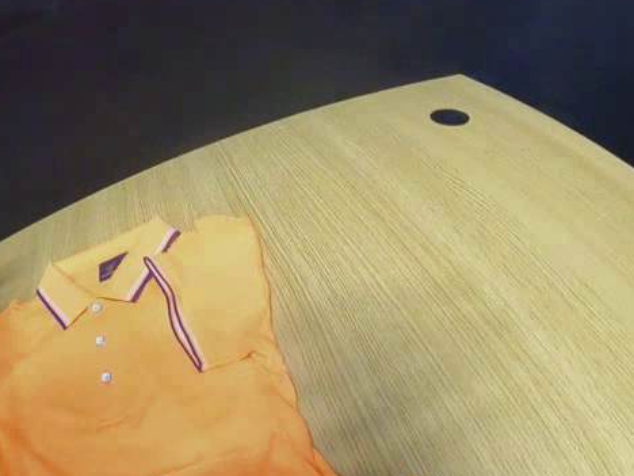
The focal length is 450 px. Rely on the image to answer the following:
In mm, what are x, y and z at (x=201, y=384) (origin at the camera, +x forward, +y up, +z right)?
(294, -121, -85)

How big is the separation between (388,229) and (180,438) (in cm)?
26.9

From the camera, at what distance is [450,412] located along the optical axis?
251 millimetres

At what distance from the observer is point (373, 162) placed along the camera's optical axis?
1.625ft

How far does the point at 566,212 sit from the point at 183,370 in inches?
15.24

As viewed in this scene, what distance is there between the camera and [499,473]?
0.211 meters

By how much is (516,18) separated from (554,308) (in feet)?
1.872

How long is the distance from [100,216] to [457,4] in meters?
0.610

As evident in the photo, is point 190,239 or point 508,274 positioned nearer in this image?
point 508,274

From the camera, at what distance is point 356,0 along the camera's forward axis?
0.496 metres

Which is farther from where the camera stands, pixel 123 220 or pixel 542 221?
pixel 123 220

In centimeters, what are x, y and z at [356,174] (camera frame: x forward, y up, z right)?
(48.1, 8.2, 4.5)

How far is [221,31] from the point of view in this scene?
473 millimetres

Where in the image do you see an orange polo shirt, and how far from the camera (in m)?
[175,448], 0.251 m

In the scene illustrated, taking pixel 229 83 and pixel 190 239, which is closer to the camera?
pixel 190 239

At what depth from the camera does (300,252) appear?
39.6cm

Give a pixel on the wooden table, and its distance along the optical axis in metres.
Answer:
(526, 324), 0.293 metres

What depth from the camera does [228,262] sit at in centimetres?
39.4

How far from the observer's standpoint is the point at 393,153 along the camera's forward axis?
502mm
